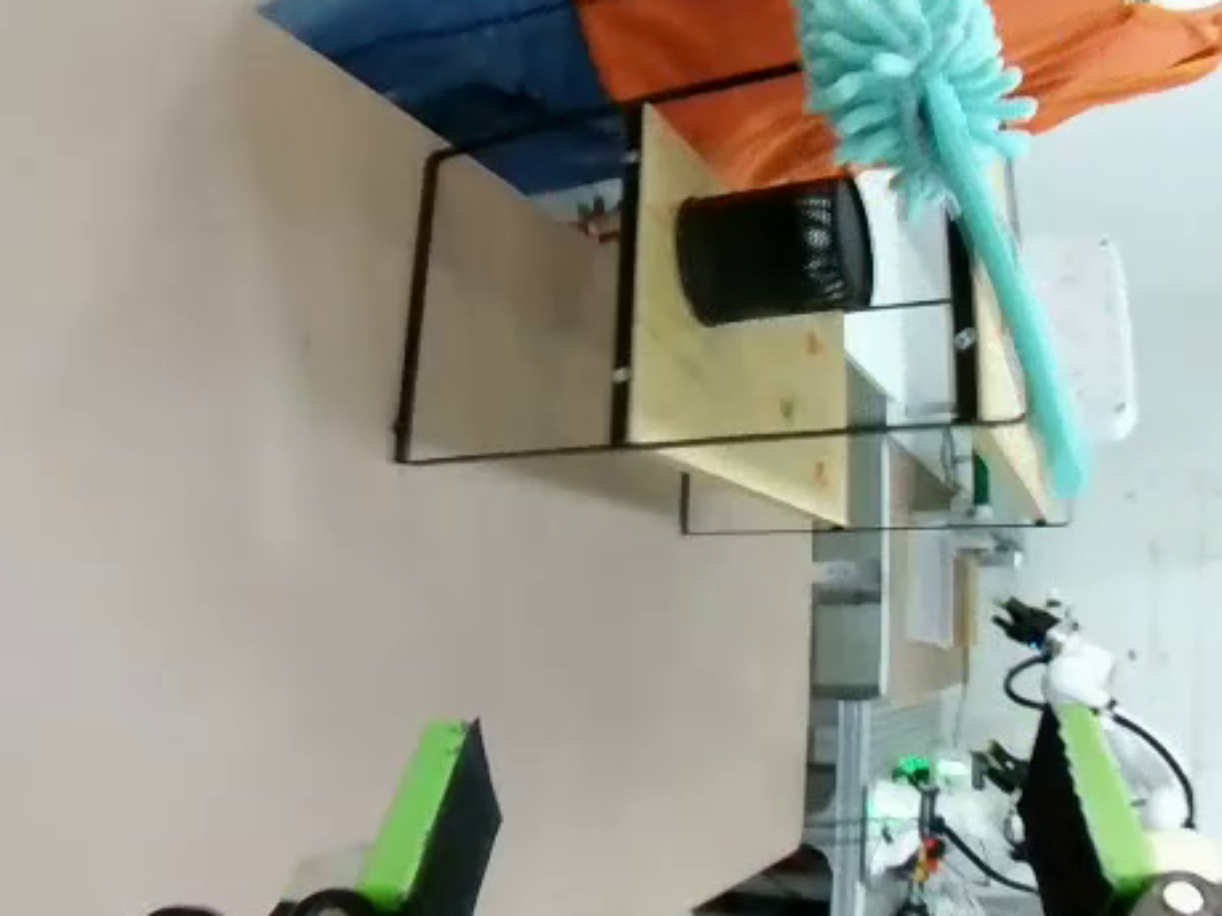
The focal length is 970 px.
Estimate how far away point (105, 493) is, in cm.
39.3
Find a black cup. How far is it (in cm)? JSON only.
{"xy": [765, 254], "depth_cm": 54.3}
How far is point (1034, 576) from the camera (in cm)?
332.7
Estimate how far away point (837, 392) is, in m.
0.826
